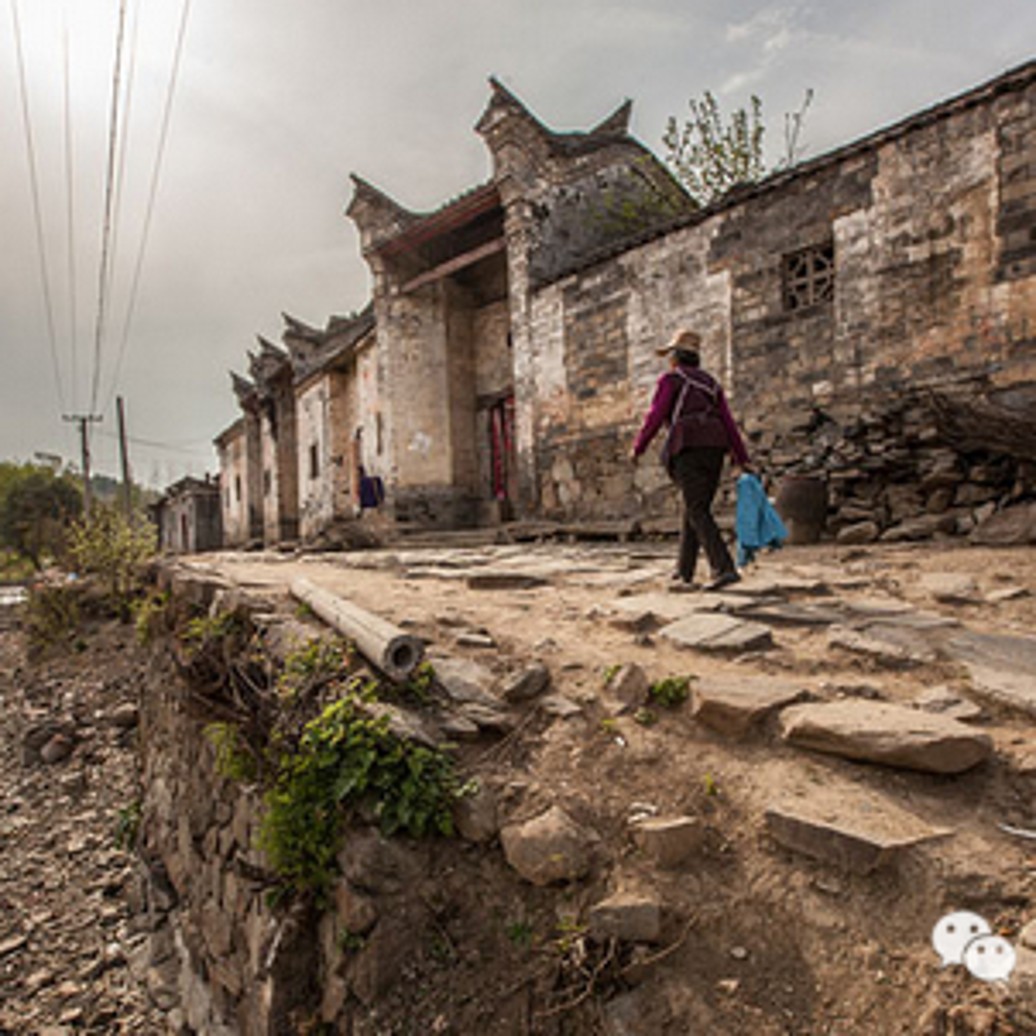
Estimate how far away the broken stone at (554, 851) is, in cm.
202.9
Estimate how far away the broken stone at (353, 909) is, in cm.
221.7
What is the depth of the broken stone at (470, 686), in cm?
286.3
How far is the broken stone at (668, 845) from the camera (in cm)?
192.0
